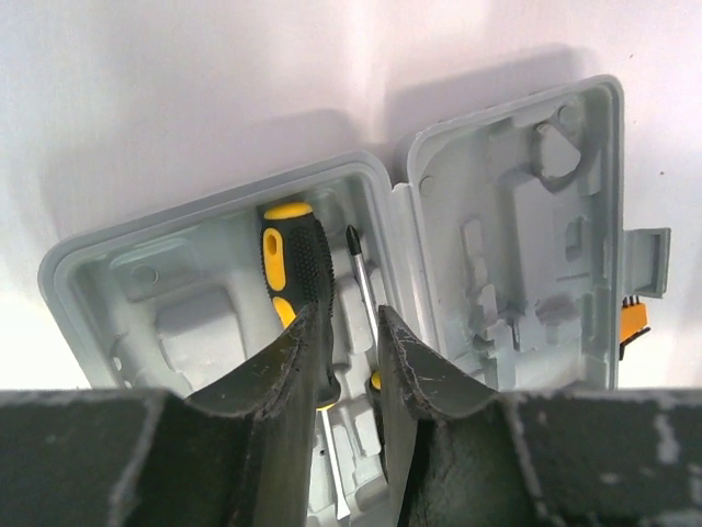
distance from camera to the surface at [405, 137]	18.1 cm
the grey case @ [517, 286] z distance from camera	22.0 cm
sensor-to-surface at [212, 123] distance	15.4 cm
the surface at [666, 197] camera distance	27.1 cm
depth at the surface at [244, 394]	7.5 cm
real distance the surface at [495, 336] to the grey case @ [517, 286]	2.8 cm
